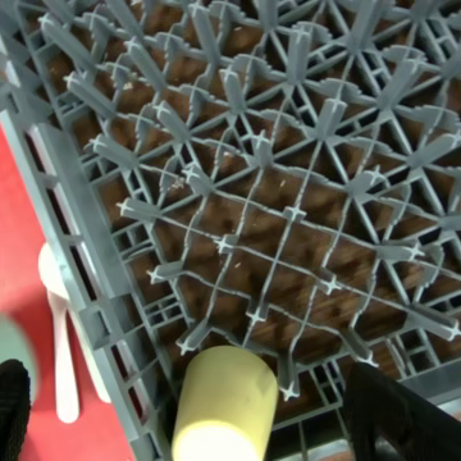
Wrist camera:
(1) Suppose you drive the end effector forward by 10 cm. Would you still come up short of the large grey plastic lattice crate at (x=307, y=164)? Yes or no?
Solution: Yes.
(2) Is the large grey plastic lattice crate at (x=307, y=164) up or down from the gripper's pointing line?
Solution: It's down in the gripper's frame.
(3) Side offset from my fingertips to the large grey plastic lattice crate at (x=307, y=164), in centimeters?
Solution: It's 10.2 cm to the right.
